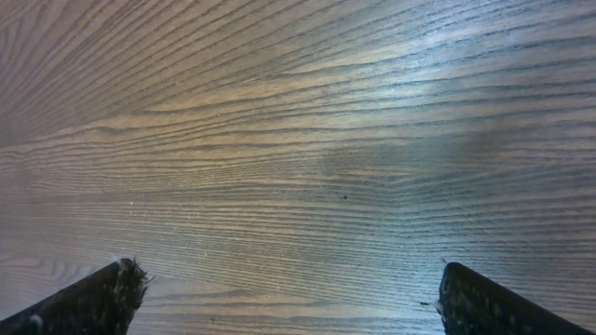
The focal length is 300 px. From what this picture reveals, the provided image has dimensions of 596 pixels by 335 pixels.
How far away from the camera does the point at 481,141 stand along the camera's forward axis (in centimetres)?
15.3

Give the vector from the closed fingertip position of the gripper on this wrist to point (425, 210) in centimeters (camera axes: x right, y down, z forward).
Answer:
(7.5, -0.9, 7.9)

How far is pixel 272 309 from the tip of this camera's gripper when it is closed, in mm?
172

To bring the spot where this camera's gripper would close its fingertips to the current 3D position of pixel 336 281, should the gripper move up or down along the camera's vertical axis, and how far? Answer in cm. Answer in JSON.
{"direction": "down", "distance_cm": 4.6}

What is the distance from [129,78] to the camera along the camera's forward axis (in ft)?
0.85

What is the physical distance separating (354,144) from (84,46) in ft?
0.88

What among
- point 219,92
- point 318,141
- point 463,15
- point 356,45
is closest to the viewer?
point 463,15

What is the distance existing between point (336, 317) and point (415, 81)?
0.17 metres

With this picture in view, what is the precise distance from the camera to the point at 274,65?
0.20 meters

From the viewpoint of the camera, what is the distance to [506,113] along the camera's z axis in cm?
14.6

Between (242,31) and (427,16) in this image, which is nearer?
(427,16)

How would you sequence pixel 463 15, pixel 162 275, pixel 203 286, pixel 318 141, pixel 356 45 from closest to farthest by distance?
pixel 463 15, pixel 356 45, pixel 318 141, pixel 203 286, pixel 162 275

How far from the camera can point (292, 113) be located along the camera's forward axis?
0.647 ft

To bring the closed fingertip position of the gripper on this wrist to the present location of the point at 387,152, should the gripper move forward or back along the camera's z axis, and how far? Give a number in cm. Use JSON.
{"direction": "forward", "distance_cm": 8.1}

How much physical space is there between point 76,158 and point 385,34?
1.098 ft

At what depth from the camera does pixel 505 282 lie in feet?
0.54

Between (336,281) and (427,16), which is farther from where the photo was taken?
(336,281)

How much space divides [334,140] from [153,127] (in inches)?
6.47

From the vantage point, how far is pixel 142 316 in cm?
33.8

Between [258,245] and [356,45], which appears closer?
[356,45]

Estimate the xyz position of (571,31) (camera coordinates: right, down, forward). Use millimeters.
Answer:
(119, -58, 129)

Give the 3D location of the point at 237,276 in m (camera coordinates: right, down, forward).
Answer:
(-0.049, 0.094, 0.255)

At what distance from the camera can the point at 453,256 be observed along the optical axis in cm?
17.2

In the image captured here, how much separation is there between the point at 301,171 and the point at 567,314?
161mm

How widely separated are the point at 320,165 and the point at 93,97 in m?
0.24

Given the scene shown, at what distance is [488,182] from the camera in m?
0.16

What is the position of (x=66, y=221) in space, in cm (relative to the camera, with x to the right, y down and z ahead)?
(-28.0, 6.9, 36.6)
